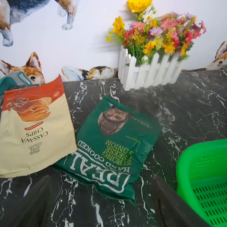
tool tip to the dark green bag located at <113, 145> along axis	16.5 cm
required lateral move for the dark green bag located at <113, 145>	right
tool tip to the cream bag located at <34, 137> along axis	19.9 cm
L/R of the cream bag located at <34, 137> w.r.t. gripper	left
